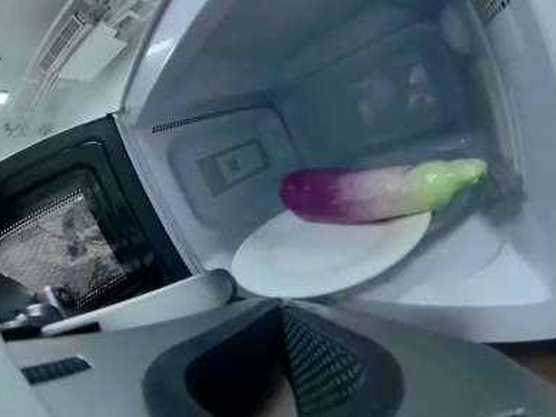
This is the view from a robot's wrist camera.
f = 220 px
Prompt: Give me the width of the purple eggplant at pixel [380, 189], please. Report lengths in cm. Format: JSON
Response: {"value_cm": 4}

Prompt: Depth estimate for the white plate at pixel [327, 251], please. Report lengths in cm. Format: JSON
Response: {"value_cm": 15}

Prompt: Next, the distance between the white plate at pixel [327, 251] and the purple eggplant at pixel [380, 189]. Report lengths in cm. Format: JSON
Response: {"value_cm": 6}

